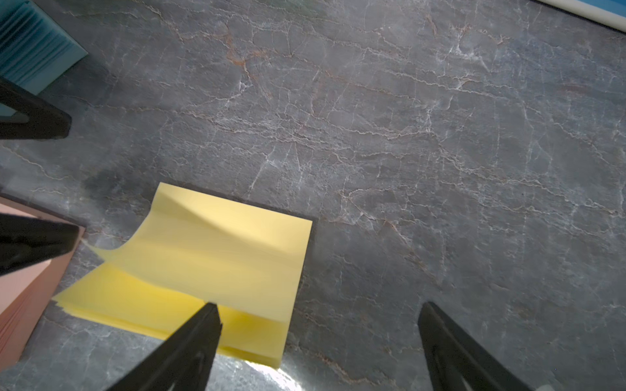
How far does the surface at (93, 173) lie from the point of view of this shot?
=> 157mm
What is the distance between the camera and the surface at (290, 309)?
=> 130mm
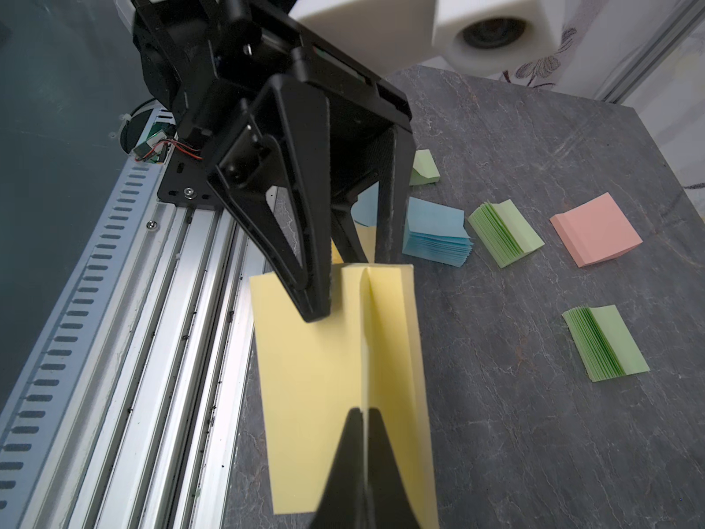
How far does the surface at (489, 404) lie from the point of view of this shot?
=> 309mm
What is the distance between the camera and the surface at (154, 322)?
=> 300mm
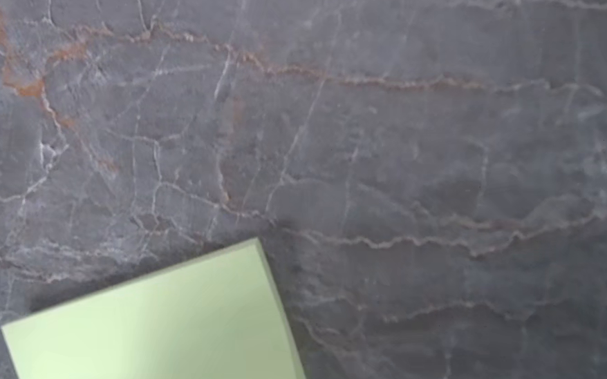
How far does the surface at (186, 291) lie from the point of view of this shot?
=> 117mm
What is the distance between the camera and the surface at (489, 143)?
=> 119mm
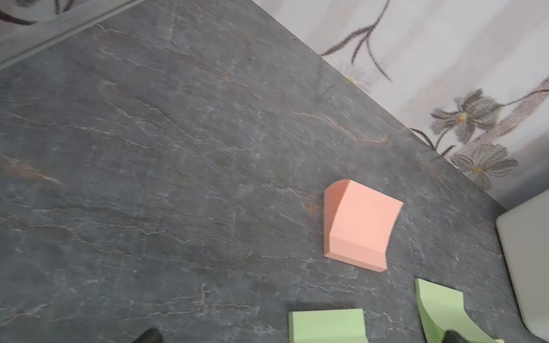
How far does the surface at (454, 200) lie from the point of view of this shot?
=> 448mm
What is the distance between the camera and the surface at (263, 150)?
=> 317mm
